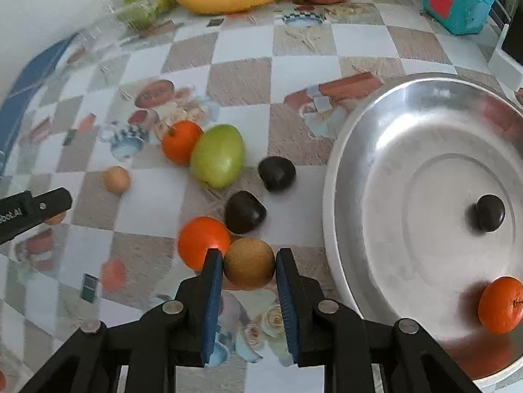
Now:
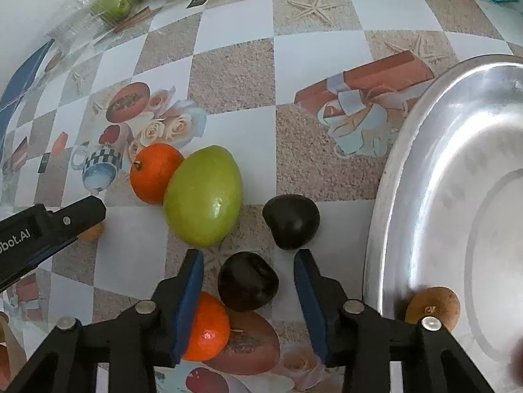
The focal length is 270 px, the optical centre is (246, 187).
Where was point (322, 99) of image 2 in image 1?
[302, 101]
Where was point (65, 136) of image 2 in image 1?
[92, 116]
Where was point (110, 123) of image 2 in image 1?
[138, 108]
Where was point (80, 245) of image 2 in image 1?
[105, 198]
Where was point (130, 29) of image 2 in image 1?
[155, 37]
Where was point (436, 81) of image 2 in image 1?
[377, 90]
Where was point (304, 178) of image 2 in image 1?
[286, 150]
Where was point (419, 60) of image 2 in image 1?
[376, 78]
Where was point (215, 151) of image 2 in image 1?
[226, 128]
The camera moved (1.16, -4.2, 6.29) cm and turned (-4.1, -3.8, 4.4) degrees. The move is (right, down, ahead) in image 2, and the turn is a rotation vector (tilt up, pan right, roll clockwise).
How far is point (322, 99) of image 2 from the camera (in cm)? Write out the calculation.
In image 1: (302, 101)
Lens distortion: too large to triangulate
Depth by eye: about 15.0 cm
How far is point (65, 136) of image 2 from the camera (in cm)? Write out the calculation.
In image 1: (92, 116)
Lens distortion: too large to triangulate
Depth by eye: about 23.7 cm
